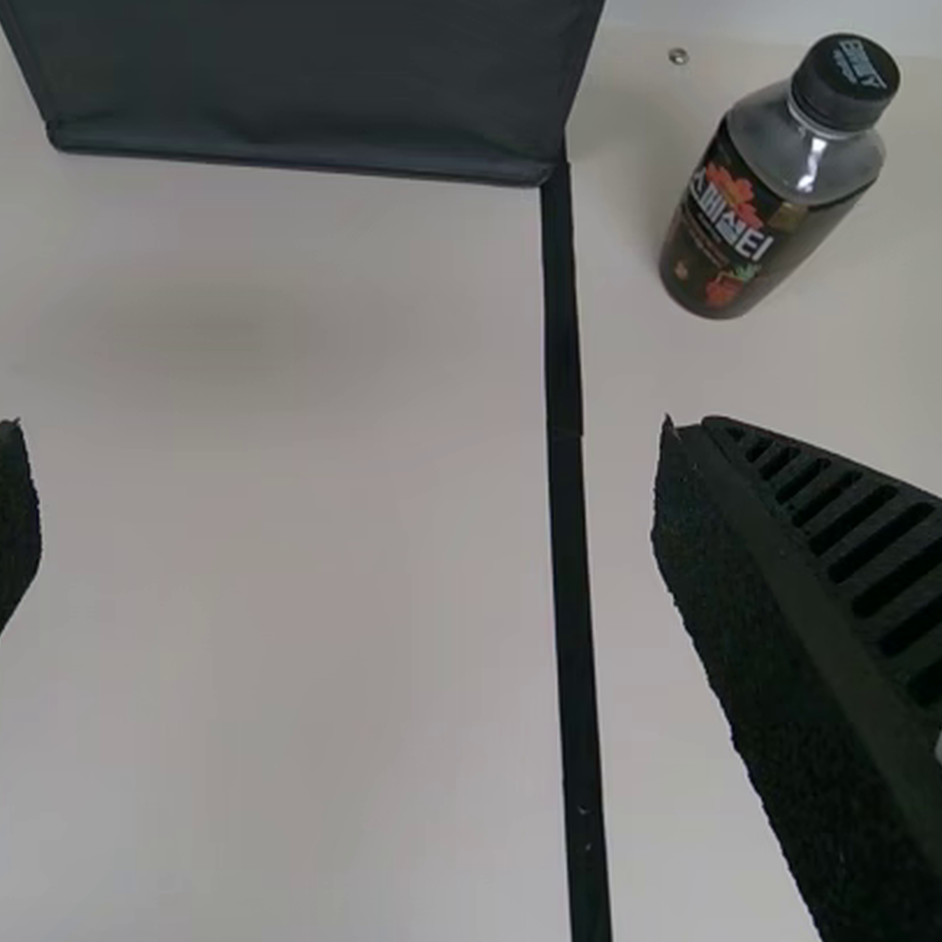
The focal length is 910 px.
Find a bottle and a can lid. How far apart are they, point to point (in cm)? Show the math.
Bottle: at (792, 156), depth ≈ 39.5 cm
Can lid: at (843, 86), depth ≈ 36.7 cm
Difference in the image plane ≈ 2.3 cm
Depth difference = 39.5 - 36.7 = 2.8 cm
Distance = √(difference in the image plane² + depth difference²) = √(2.3² + 2.8²) = 3.6 cm
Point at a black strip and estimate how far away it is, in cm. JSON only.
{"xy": [561, 302], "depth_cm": 50.5}
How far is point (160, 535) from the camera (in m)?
0.435
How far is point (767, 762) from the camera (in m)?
0.082
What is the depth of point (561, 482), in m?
0.460
